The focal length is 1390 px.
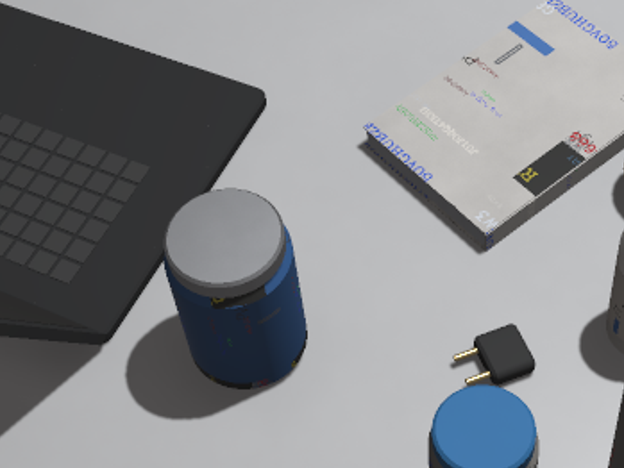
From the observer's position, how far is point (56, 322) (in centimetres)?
88.9

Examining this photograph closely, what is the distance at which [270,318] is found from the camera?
0.844 meters

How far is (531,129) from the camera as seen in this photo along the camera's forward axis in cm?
98.5

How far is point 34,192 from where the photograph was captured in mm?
1002

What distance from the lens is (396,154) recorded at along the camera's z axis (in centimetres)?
98.2

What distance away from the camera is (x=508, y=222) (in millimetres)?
946
